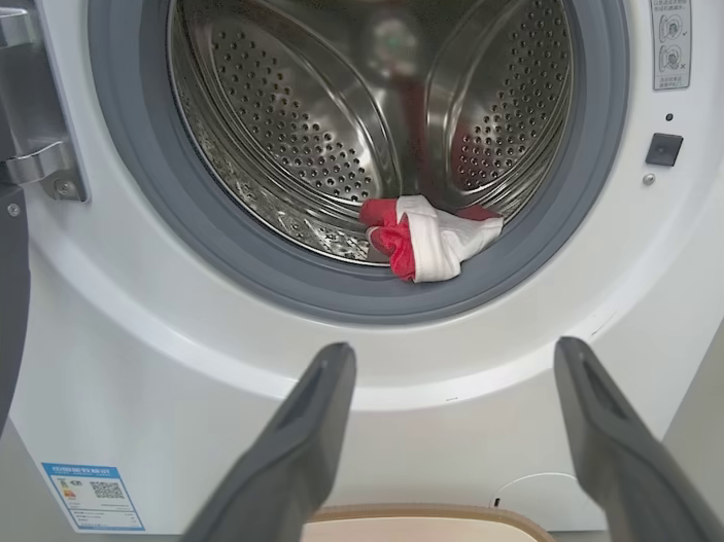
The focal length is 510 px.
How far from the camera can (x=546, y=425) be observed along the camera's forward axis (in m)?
0.43

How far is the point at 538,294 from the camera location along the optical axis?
387 millimetres

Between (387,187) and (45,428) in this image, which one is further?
(387,187)

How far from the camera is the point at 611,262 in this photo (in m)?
0.36

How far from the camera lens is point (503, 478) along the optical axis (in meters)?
0.48

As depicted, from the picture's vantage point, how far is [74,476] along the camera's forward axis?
505mm

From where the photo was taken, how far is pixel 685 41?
11.23 inches

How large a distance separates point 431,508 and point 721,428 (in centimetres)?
56.6

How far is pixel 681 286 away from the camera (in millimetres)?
349

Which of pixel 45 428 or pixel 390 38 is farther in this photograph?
pixel 390 38

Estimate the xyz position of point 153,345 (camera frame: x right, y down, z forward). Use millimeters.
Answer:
(-154, 58, 417)

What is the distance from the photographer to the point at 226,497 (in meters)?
0.07

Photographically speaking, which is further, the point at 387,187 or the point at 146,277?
the point at 387,187

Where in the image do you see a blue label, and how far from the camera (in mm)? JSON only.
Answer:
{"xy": [94, 496], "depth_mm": 519}

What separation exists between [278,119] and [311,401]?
2.200ft

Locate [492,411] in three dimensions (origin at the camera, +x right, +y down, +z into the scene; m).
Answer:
(0.115, 0.127, 0.429)

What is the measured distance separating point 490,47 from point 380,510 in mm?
541

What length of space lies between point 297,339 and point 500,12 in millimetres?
455
